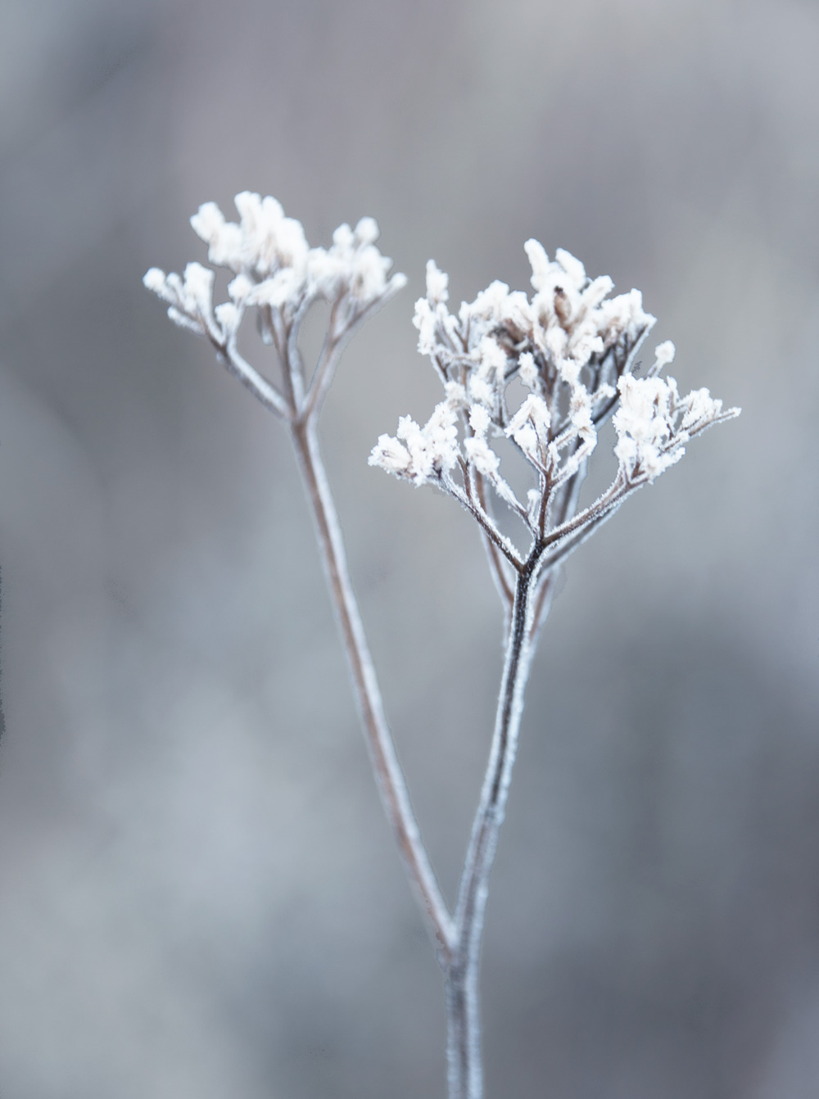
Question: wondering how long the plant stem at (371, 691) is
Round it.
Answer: Around 2 in.

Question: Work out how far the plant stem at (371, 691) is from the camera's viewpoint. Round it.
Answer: Around 3 in.

